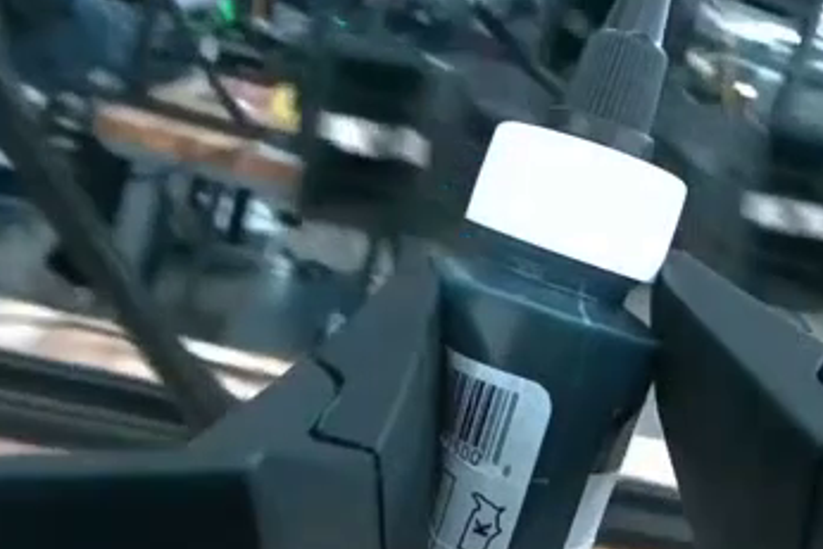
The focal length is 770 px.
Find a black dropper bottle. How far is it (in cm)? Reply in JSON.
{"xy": [574, 210], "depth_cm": 9.0}
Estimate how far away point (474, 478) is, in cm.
8.9
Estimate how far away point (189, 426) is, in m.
0.490
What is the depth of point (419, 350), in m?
0.080
